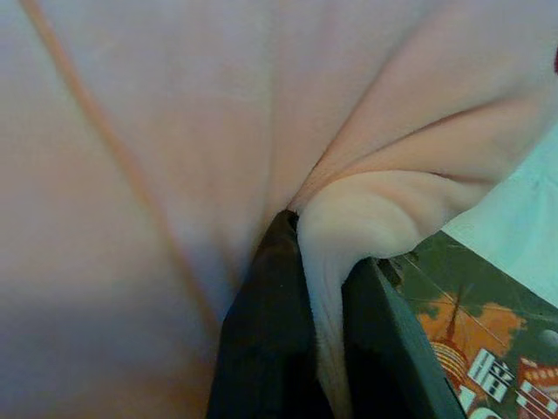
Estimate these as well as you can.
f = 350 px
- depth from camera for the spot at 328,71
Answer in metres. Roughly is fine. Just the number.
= 0.08
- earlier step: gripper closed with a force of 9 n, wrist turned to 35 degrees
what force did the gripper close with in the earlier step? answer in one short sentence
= it closed with a force of 9 n.
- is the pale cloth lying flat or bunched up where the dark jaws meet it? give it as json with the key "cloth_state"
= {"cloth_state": "bunched up"}
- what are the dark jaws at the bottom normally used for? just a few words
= gripping and picking things up
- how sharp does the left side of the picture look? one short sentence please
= the left side is soft and blurry, with little fine detail showing.
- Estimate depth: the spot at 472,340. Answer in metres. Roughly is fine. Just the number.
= 0.14
